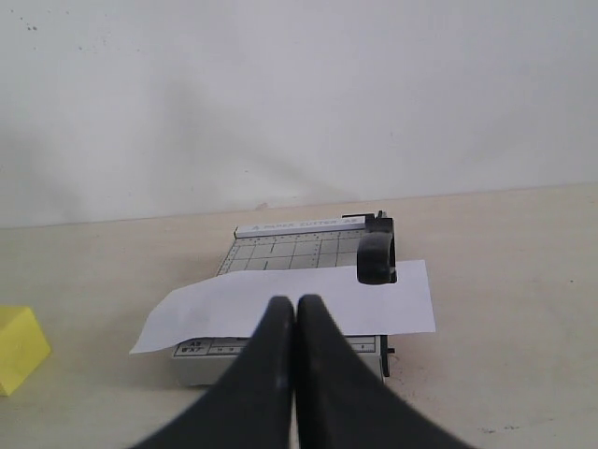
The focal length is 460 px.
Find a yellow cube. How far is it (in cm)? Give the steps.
Location: (23, 343)
Edge pixels: (25, 307), (25, 379)
Size in pixels = 379 - 307 = 72 px
Actual size ≈ 7.0 cm
Depth = focal length · actual size / size in pixels = 460 · 7.0 / 72 = 44.7 cm
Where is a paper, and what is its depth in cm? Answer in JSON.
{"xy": [222, 306], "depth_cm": 44.2}
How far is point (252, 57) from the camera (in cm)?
62.8
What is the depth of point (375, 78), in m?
0.610
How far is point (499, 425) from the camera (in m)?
0.327
